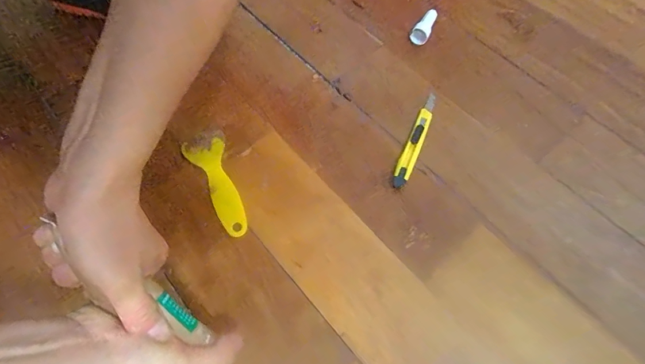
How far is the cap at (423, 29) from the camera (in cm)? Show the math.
Edge pixels: (435, 9), (413, 44)
Real size across the line of sight: about 5.0 cm
Size in pixels = sqrt((435 - 413)^2 + (44 - 9)^2) = 41 px
Focal length: about 360 px
Distance = focal length * real size / size in pixels = 360 * 5.0 / 41 = 43.9 cm
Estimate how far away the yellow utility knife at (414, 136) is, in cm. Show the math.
Edge pixels: (432, 94), (396, 188)
Real size across the line of sight: about 10.9 cm
Size in pixels = sqrt((432 - 396)^2 + (188 - 94)^2) = 101 px
Distance = focal length * real size / size in pixels = 360 * 10.9 / 101 = 38.9 cm
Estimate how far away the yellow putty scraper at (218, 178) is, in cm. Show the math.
Edge pixels: (201, 138), (236, 237)
Real size across the line of sight: about 11.2 cm
Size in pixels = sqrt((236 - 201)^2 + (237 - 138)^2) = 105 px
Distance = focal length * real size / size in pixels = 360 * 11.2 / 105 = 38.4 cm
